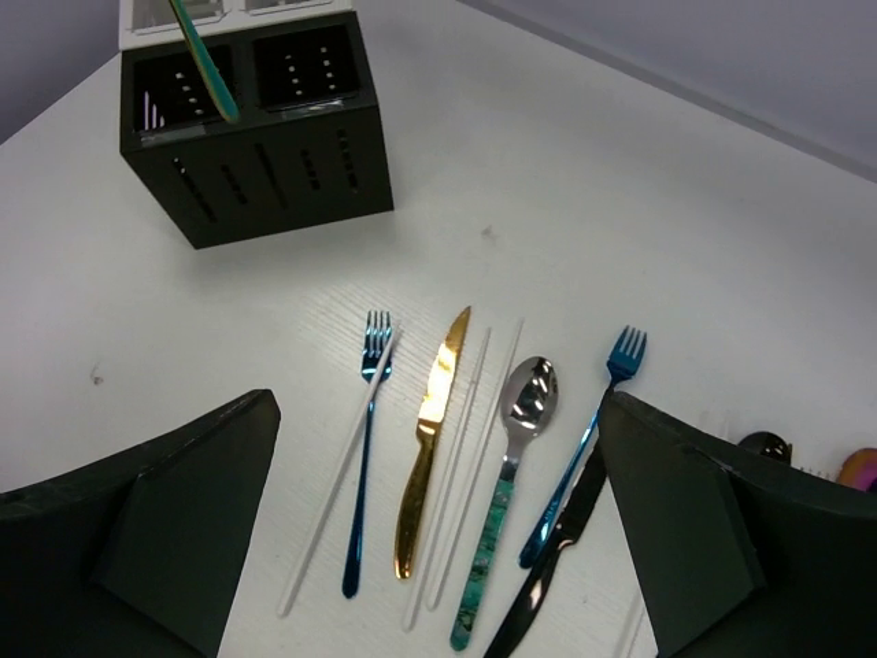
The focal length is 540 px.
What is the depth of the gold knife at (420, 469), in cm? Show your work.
Actual size ≈ 19.9 cm
Endpoints: (396, 575), (454, 321)
Size in the image = √((454 - 396)² + (575 - 321)²) = 261 px
Depth = focal length · actual size / size in the image = 540 · 19.9 / 261 = 41.2 cm
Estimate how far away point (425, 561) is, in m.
0.375
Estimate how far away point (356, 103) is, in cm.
38.8
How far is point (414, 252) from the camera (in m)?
0.486
